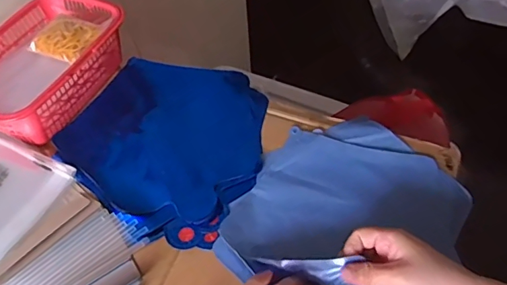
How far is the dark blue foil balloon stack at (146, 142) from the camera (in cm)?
57.6
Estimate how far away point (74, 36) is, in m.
0.582
